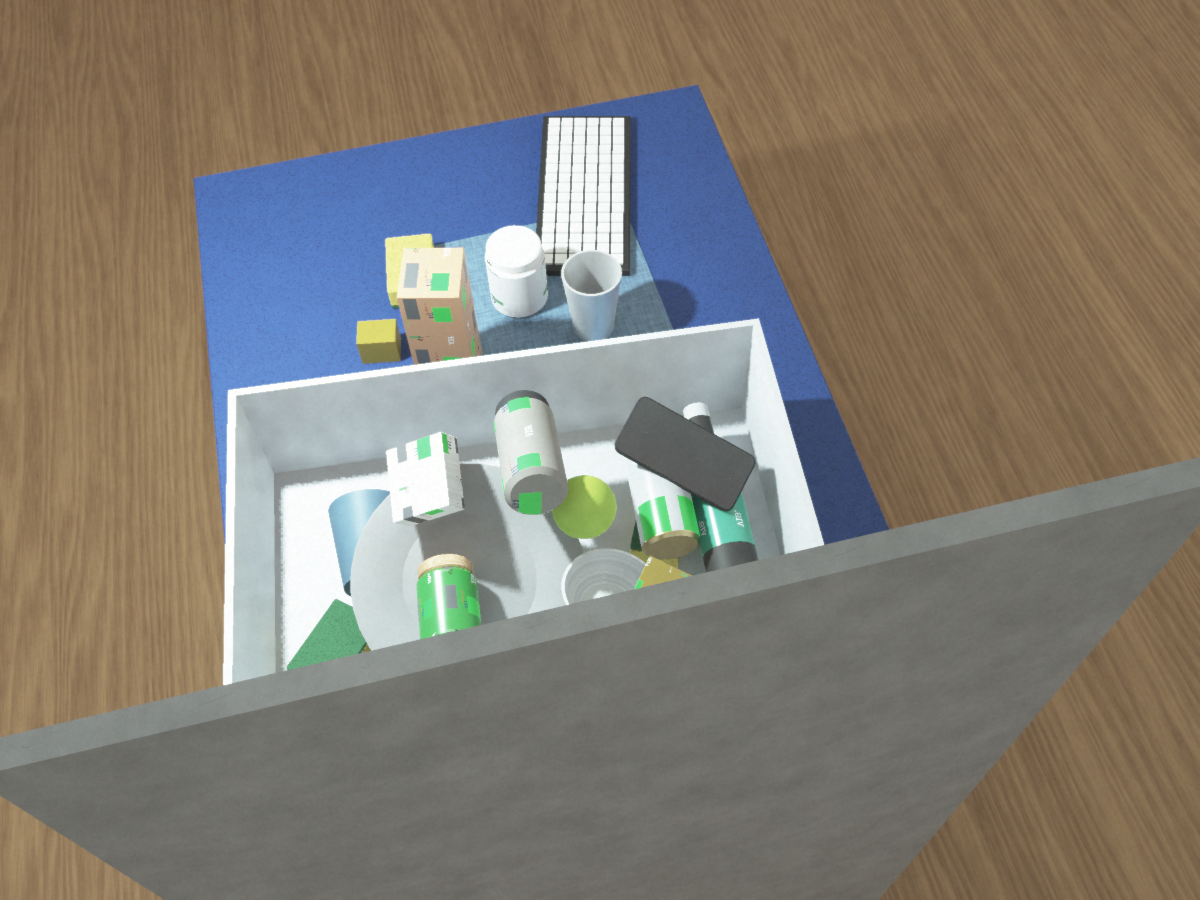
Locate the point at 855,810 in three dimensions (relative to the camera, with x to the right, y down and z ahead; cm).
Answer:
(27.7, 39.1, 128.0)

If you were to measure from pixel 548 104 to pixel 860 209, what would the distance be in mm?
797

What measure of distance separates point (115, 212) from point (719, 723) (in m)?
2.28

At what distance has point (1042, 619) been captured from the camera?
895 millimetres

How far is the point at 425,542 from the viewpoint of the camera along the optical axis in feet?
4.26

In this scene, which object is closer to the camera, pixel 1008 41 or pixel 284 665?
pixel 284 665

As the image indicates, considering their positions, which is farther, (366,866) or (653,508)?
(653,508)

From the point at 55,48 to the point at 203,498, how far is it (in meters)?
1.47

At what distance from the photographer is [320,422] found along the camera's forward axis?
137.1 centimetres

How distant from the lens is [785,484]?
4.239 ft

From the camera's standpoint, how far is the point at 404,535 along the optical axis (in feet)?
4.25

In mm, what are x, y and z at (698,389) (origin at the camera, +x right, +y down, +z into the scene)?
(120, -73, 1434)

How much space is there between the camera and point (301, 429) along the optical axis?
137.6cm

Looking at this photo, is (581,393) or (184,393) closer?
(581,393)

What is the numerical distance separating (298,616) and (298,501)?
0.499ft

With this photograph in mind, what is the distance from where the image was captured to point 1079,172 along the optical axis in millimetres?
2707

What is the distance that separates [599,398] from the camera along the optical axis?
4.650ft

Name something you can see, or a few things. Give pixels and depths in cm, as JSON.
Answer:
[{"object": "keyboard", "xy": [584, 188], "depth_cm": 167.3}, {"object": "jar", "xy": [446, 595], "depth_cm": 121.5}]
